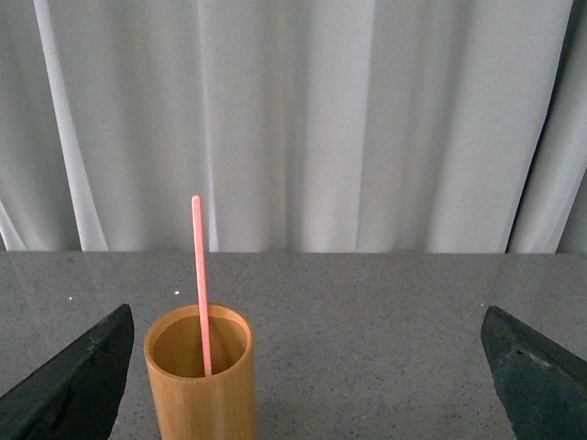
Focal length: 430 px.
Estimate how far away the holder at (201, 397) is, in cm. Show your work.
Real size ~ 7.5 cm
Edge pixels: (151, 389), (253, 387)
Size in the image = sqrt((253 - 151)**2 + (389 - 387)**2) = 102 px
Distance from the camera = focal length * real size / size in the image = 430 * 7.5 / 102 = 31.6 cm
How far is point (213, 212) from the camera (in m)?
0.617
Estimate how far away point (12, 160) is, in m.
0.583
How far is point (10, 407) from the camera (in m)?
0.067
